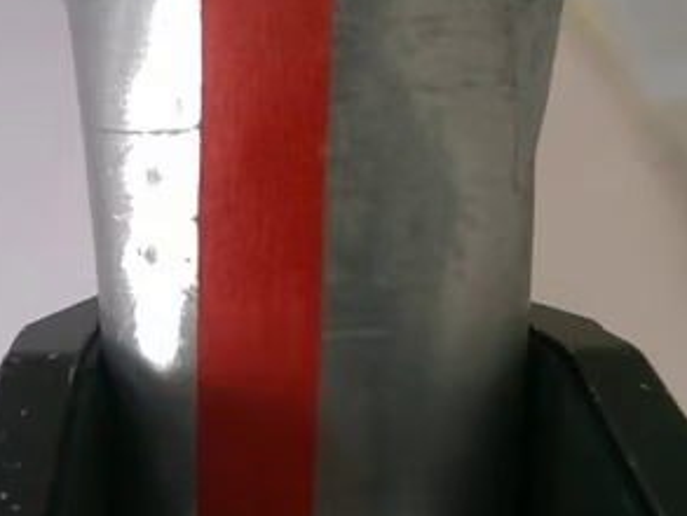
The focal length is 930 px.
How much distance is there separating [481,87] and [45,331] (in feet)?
0.137

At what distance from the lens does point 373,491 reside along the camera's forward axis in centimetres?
7.5

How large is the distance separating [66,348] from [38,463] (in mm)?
14

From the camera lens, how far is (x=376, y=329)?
0.072 m

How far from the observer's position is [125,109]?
0.231 feet

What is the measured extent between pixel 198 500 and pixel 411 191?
0.100ft

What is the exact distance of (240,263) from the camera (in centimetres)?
6.9

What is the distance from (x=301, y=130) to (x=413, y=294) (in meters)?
0.015

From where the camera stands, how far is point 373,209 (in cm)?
7.0

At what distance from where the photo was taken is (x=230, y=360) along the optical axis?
7.1 cm

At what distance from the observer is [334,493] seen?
75 millimetres

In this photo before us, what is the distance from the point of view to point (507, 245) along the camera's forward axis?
0.253 ft

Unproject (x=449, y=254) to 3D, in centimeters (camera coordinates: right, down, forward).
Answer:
(0.8, 0.0, 7.3)

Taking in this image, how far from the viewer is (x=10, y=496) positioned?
0.201ft

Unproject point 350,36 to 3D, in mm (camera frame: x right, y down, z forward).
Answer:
(0, -16, 67)

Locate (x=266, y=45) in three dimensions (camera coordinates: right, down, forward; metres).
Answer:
(-0.006, -0.015, 0.066)

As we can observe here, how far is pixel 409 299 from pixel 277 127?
0.055 ft

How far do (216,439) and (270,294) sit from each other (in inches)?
0.51
